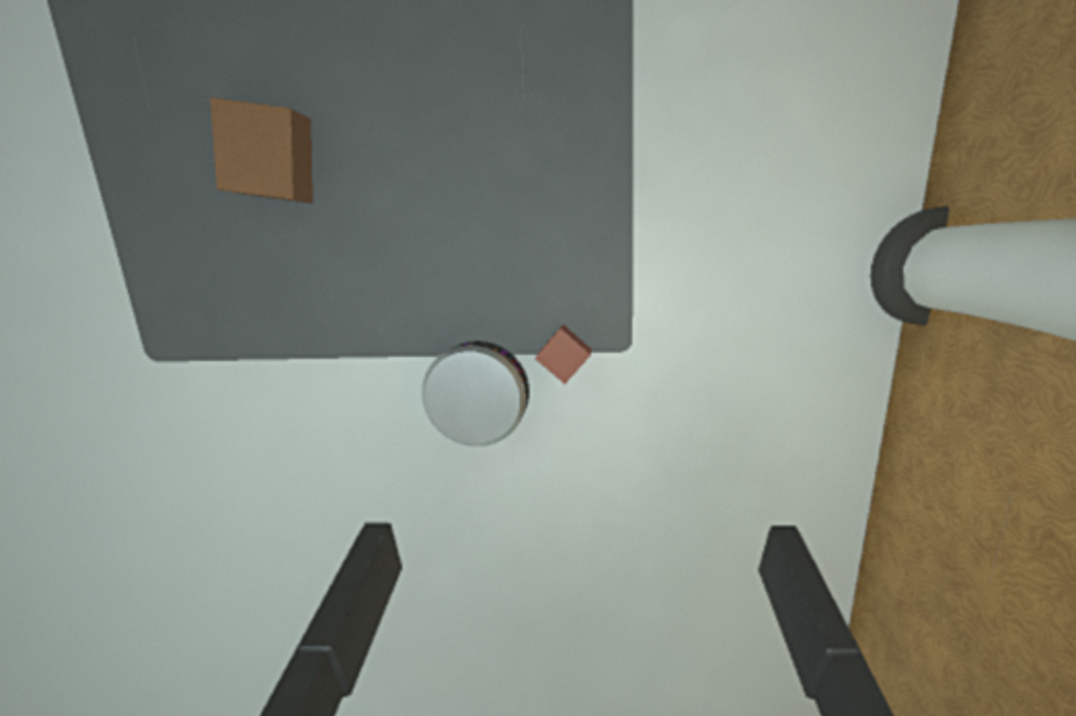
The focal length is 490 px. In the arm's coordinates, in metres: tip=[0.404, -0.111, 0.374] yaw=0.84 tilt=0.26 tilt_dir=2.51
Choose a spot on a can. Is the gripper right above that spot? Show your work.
Can: at (475, 392)
Where the gripper would land: (592, 357)
Gap right in the picture ≈ -0.093 m
Gap up in the picture ≈ -0.024 m
Picture right, in the arm's axes = (cos(yaw), sin(yaw)) = (cos(0.84), sin(0.84)) = (0.667, 0.745)
Picture up, in the arm's axes = (-sin(yaw), cos(yaw)) = (-0.745, 0.667)
Move = gap right × picture right + gap up × picture up = -0.093 × (0.667, 0.745) + (-0.024) × (-0.745, 0.667) = (-0.044, -0.085) m
Goal = tip + move = (0.404, -0.111) + (-0.044, -0.085) = (0.360, -0.196) m
Length of the move = √((-0.044)² + (-0.085)²) = 0.096 m
Lined up (within 0.02 m)? 0.096 ≥ 0.02, so no
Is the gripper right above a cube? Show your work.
Cube: at (563, 353)
Where the gripper would land: (592, 357)
Gap right in the picture ≈ -0.022 m
Gap up in the picture ≈ 0.008 m
Picture right, in the arm's axes = (cos(yaw), sin(yaw)) = (cos(0.84), sin(0.84)) = (0.667, 0.745)
Picture up, in the arm's axes = (-sin(yaw), cos(yaw)) = (-0.745, 0.667)
Move = gap right × picture right + gap up × picture up = -0.022 × (0.667, 0.745) + 0.008 × (-0.745, 0.667) = (-0.021, -0.011) m
Goal = tip + move = (0.404, -0.111) + (-0.021, -0.011) = (0.383, -0.122) m
Length of the move = √((-0.021)² + (-0.011)²) = 0.024 m
Lined up (within 0.02 m)? 0.024 ≥ 0.02, so no
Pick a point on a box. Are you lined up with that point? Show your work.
Box: at (261, 150)
Where the gripper would land: (592, 357)
Gap right in the picture ≈ -0.240 m
Gap up in the picture ≈ 0.153 m
Picture right, in the arm's axes = (cos(yaw), sin(yaw)) = (cos(0.84), sin(0.84)) = (0.667, 0.745)
Picture up, in the arm's axes = (-sin(yaw), cos(yaw)) = (-0.745, 0.667)
Move = gap right × picture right + gap up × picture up = -0.240 × (0.667, 0.745) + 0.153 × (-0.745, 0.667) = (-0.274, -0.077) m
Goal = tip + move = (0.404, -0.111) + (-0.274, -0.077) = (0.130, -0.188) m
Length of the move = √((-0.274)² + (-0.077)²) = 0.285 m
Lined up (within 0.02 m)? 0.285 ≥ 0.02, so no
